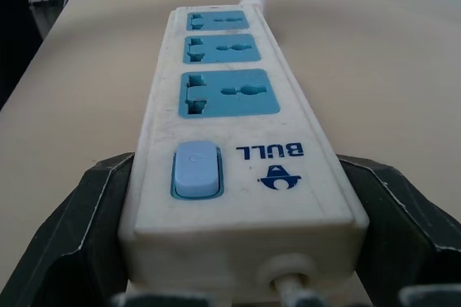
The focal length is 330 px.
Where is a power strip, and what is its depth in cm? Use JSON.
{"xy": [242, 201], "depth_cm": 7.2}
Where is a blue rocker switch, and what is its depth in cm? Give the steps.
Position in the image: (197, 180)
Opposite edges: (174, 169), (218, 169)
Size in the image = 218 - 174 = 44 px
True size ≈ 1.0 cm
Distance = focal length × true size / size in the image = 330 × 1.0 / 44 = 7.5 cm
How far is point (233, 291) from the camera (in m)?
0.08
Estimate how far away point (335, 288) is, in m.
0.08
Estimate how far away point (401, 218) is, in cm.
6.2
